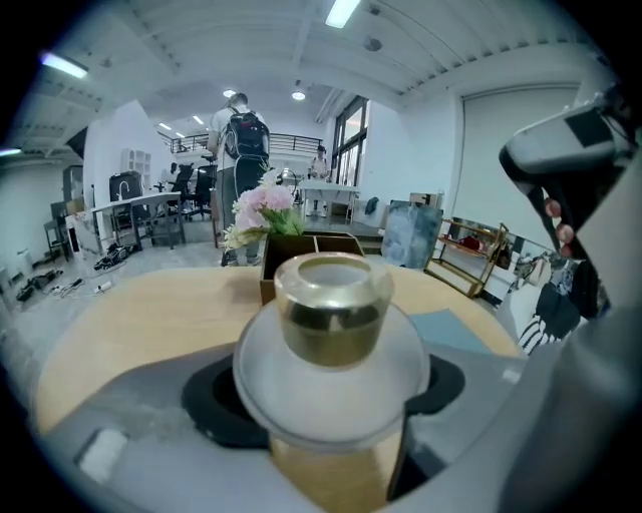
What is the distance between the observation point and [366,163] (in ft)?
9.848

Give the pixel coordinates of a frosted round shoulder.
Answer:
(334, 399)

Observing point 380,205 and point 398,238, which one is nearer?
point 398,238

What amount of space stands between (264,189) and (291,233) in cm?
9.2

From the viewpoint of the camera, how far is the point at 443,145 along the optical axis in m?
1.306

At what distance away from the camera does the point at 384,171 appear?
2.479 m

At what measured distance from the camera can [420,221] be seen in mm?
1459

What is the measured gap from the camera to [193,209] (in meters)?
2.110

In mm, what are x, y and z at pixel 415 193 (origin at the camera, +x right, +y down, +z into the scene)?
(1303, -964, 1871)

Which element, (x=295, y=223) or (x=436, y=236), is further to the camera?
(x=436, y=236)

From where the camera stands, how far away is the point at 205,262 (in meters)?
1.360

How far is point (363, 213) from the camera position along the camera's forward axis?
3103 millimetres

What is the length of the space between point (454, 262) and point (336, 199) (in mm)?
2365

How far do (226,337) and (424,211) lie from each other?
1.851m

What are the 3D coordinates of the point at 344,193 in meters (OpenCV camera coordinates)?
(0.396, -1.336, 2.840)

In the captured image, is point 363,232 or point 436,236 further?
point 363,232

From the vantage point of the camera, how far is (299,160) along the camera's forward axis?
223.76 inches

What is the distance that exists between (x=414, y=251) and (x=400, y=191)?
1168 millimetres
